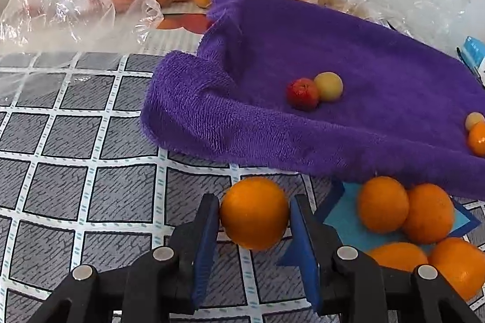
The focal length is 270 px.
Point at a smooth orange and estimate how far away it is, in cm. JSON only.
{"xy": [254, 212], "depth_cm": 10.6}
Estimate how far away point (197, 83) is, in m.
0.14
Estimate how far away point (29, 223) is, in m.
0.10
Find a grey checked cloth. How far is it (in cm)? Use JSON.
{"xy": [25, 189], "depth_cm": 11.0}
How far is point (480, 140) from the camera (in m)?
0.20
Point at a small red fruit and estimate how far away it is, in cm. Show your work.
Location: (303, 95)
Opposite edges: (286, 94), (318, 94)
Size in pixels = 318 - 286 = 32 px
Real size ≈ 2.3 cm
Distance from the camera = focal length * real size / size in pixels = 270 * 2.3 / 32 = 19.4 cm
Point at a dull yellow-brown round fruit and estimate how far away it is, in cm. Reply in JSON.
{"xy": [330, 87], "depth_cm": 19.7}
